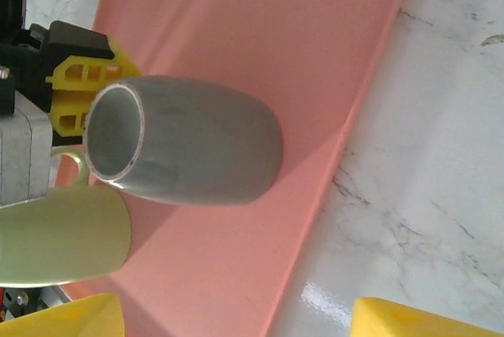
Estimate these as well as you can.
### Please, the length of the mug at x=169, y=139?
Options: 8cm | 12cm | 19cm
12cm

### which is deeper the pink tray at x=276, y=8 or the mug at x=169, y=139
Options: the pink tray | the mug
the pink tray

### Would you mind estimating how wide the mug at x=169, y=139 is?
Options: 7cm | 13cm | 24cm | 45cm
7cm

